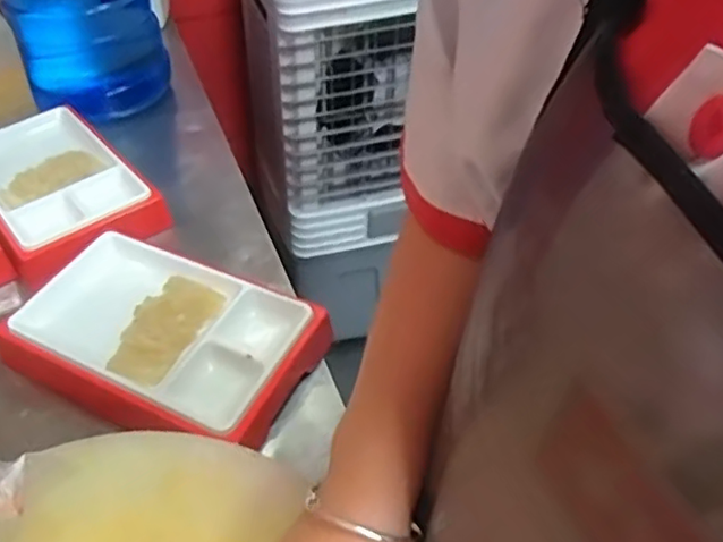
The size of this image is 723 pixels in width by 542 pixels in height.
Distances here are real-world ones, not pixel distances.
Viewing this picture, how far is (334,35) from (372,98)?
0.149 metres

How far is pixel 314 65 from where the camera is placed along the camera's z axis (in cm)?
114.4

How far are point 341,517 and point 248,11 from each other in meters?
1.092

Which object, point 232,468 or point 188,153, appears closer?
point 232,468

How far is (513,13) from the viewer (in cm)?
28.4

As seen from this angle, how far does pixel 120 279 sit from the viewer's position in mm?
742

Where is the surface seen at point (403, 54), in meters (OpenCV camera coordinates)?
(0.068, -0.366, 1.211)

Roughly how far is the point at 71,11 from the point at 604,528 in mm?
907

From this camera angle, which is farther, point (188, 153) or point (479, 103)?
point (188, 153)

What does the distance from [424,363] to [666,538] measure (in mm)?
175

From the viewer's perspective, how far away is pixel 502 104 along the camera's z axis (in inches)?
11.96

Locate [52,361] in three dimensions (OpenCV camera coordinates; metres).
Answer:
(-0.307, 0.090, 0.668)

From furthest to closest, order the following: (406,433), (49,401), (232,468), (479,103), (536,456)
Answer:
(49,401), (232,468), (406,433), (479,103), (536,456)

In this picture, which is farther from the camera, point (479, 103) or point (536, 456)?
point (479, 103)

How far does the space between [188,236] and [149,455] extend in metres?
0.351

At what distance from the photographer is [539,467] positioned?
0.263 metres

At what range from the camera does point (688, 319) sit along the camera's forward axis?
0.635ft

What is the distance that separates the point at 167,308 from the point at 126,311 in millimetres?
82

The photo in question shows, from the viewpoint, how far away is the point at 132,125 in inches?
40.31

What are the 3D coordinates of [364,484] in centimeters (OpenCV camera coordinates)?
(0.0, 10.8, 36.7)

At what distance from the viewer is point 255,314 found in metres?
0.700

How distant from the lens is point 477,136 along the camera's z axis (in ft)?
1.056

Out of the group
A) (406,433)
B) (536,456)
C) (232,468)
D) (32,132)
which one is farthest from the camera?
(32,132)
